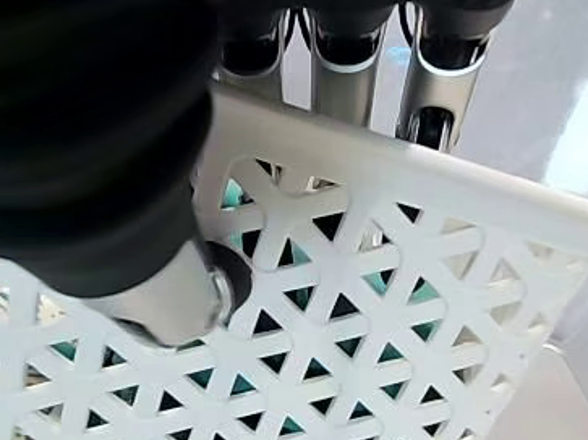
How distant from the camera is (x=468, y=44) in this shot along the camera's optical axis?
131mm

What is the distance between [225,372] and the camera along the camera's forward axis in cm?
13.8

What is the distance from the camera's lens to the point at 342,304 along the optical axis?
13.9 cm

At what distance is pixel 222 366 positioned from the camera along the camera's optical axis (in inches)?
5.42

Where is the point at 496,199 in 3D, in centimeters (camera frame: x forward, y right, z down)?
(12.8, 5.0, -0.5)

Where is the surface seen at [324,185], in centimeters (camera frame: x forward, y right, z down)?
(12.8, 0.8, -0.8)

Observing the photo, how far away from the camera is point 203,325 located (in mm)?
112

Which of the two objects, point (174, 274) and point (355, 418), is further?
point (355, 418)

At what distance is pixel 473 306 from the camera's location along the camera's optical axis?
13.8cm

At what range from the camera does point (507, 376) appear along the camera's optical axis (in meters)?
0.148

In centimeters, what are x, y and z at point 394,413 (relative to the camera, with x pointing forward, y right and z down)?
(14.9, 3.0, 5.9)

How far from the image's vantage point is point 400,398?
0.483ft

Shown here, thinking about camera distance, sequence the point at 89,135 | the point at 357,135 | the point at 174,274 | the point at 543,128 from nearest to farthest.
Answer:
1. the point at 89,135
2. the point at 174,274
3. the point at 357,135
4. the point at 543,128

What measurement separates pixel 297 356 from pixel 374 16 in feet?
0.287

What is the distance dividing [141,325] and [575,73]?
0.525 metres

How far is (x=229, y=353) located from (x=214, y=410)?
19mm

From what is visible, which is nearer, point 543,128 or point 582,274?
point 582,274

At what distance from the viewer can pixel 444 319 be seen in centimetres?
13.9

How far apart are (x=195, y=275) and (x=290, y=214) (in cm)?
3.7

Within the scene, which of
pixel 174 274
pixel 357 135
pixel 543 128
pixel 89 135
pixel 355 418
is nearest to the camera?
pixel 89 135

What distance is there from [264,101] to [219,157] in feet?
0.054

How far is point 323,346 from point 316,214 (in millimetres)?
39
